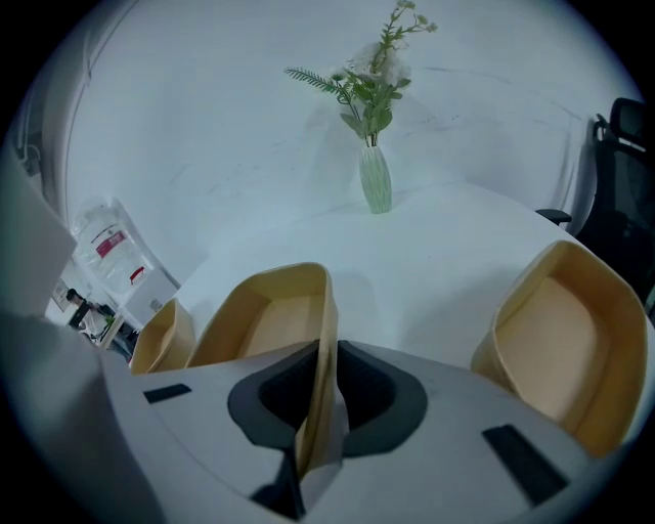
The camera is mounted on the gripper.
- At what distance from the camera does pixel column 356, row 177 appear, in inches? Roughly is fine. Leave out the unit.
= 14
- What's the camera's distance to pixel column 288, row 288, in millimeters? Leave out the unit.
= 160
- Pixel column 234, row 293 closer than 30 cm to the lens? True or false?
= True.
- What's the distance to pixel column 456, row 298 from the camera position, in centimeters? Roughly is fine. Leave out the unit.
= 12
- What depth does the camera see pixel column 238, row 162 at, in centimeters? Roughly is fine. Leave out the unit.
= 33
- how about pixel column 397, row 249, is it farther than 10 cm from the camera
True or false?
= True.
